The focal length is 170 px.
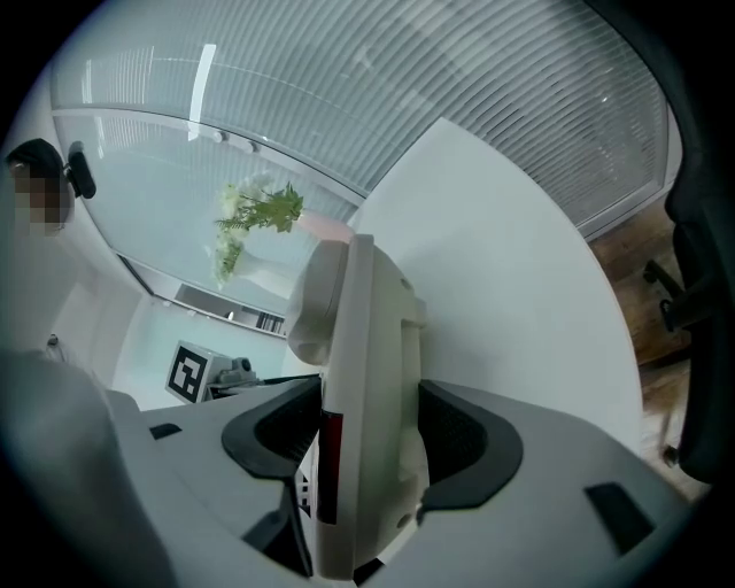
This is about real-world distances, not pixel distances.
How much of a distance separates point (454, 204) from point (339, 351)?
0.17 m

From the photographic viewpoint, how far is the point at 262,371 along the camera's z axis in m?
1.60

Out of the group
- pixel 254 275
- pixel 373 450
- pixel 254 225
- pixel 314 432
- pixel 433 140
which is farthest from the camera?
pixel 254 275

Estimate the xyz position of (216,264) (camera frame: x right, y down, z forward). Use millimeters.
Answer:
(-348, -63, 321)

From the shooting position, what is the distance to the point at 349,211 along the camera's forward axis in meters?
0.48

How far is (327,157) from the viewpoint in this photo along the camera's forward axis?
14.37 inches

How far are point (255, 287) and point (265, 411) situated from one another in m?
1.01

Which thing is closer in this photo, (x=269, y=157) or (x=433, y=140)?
(x=433, y=140)

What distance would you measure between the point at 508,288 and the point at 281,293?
47.6 centimetres

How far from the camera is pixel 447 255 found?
143 mm

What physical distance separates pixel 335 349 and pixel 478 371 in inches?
3.46

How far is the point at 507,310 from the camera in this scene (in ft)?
0.29

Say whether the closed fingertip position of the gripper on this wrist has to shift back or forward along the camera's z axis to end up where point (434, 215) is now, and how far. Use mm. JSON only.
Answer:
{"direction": "forward", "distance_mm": 64}

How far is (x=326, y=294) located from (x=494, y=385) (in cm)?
11.0

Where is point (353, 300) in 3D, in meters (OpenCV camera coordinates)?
(-0.008, 0.004, 0.088)

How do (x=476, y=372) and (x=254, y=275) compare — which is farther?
(x=254, y=275)

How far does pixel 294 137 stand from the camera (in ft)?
1.03

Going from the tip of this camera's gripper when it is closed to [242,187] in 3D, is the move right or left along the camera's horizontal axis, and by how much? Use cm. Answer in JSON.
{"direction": "left", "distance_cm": 24.4}

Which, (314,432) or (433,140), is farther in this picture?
(433,140)

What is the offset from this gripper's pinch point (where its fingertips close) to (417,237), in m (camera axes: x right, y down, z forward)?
(0.062, -0.115, 0.079)

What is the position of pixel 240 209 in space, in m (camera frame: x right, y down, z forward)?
(-0.264, -0.171, 0.291)

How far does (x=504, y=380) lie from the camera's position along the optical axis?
0.08 meters

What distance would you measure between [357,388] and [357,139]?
475 millimetres

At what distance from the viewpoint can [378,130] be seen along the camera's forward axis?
30.7 centimetres

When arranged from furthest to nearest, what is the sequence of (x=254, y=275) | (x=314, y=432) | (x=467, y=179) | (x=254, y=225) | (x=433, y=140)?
(x=254, y=275) → (x=254, y=225) → (x=433, y=140) → (x=467, y=179) → (x=314, y=432)

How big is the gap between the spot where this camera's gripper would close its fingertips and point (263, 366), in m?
2.04

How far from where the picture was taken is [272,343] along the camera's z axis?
1.80m
